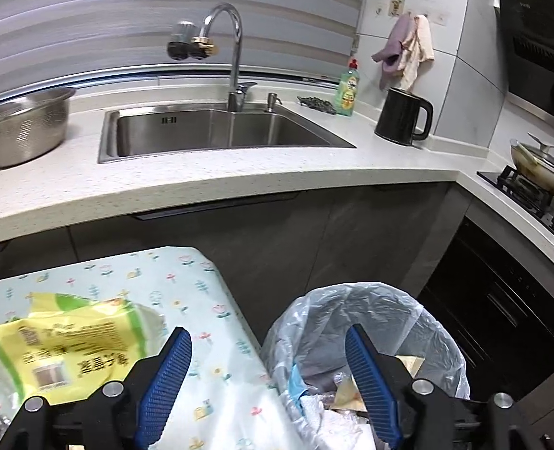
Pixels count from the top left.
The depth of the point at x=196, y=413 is 211 mm.
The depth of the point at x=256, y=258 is 602 mm.
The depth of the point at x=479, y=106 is 919 mm.
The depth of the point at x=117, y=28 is 658 mm.
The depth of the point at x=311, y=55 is 1030 mm.
